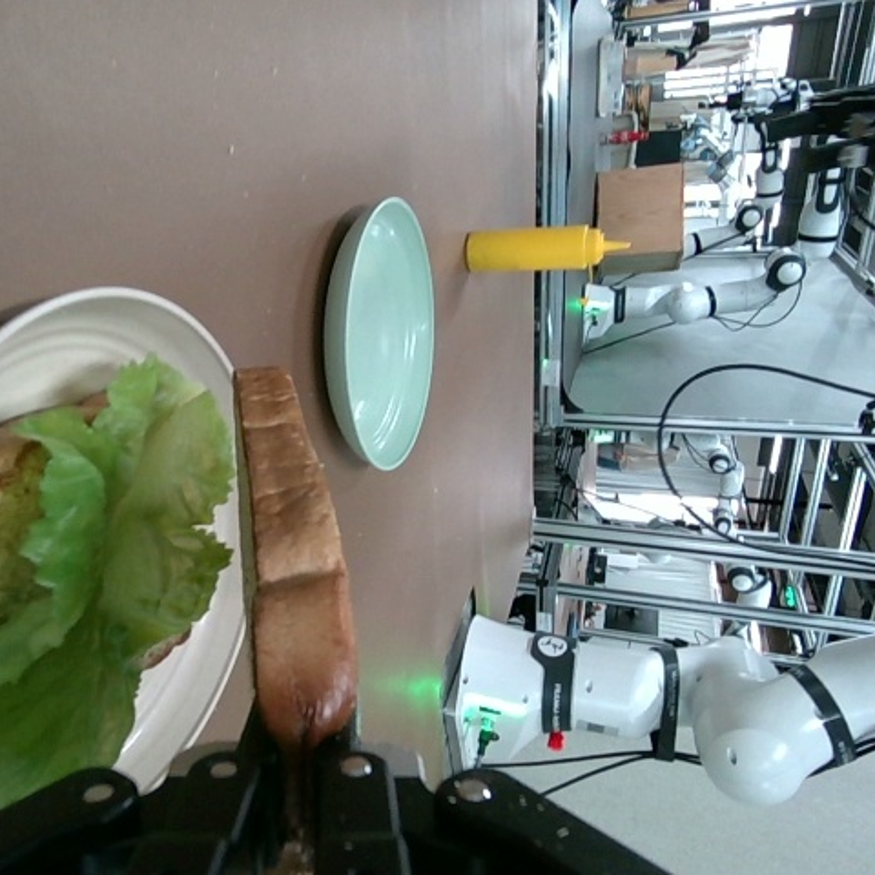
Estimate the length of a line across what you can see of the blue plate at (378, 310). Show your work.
True span ~ 19.5 cm
Edge pixels: (379, 205), (379, 467)
Span in the image = 467 - 205 = 262 px
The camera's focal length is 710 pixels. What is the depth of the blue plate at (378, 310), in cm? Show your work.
Depth = focal length * true span / span in the image = 710 * 19.5 / 262 = 52.8 cm
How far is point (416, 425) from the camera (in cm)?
62.0
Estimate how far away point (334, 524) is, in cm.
15.0
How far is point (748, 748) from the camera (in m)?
0.784
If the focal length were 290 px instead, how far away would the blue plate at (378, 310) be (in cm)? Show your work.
Depth = focal length * true span / span in the image = 290 * 19.5 / 262 = 21.6 cm
